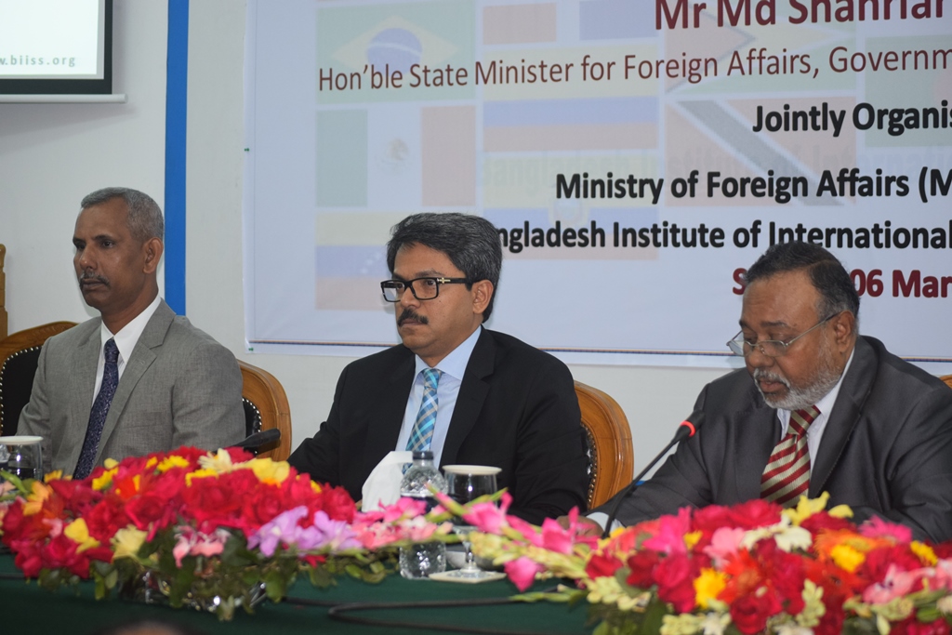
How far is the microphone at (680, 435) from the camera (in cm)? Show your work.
Edge pixels: (703, 414), (602, 532)
Physical size across the view ≈ 23.1 cm
Size in the image = √((703 − 602)² + (532 − 414)²) = 155 px
Focal length ≈ 2770 px
Depth = focal length × physical size ÷ size in the image = 2770 × 23.1 ÷ 155 = 412.8 cm
